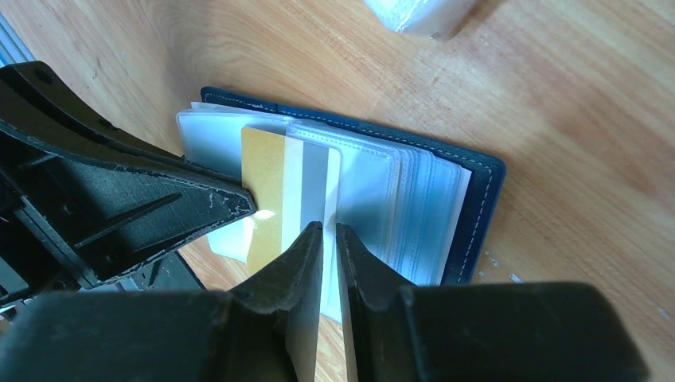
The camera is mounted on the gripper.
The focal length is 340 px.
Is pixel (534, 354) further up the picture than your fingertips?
no
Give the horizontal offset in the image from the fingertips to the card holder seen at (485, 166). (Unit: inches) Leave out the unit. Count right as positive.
+2.3
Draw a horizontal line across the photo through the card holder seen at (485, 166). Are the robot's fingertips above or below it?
below
